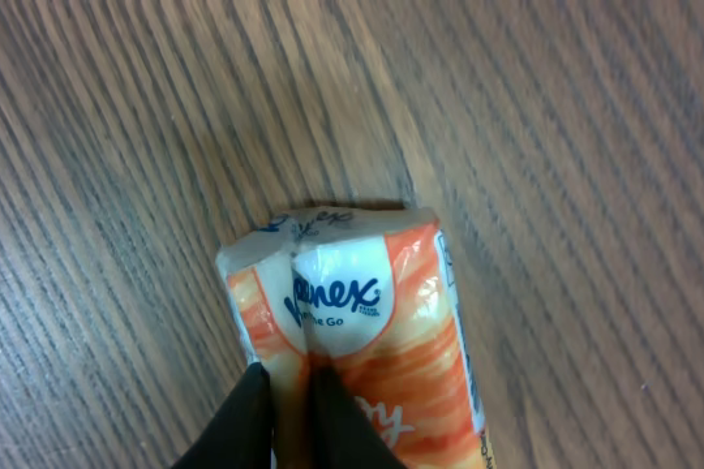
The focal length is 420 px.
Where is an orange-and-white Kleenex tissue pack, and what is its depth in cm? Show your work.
Pixel: (340, 280)
Edges: (265, 367), (461, 324)
Span in pixels = √((461 − 265)² + (367 − 324)²) = 201 px
Real span ≈ 4.4 cm
Distance = focal length × real span ÷ span in pixels = 420 × 4.4 ÷ 201 = 9.2 cm
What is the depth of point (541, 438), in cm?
11.7
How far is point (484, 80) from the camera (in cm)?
10.7
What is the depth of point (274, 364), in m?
0.085
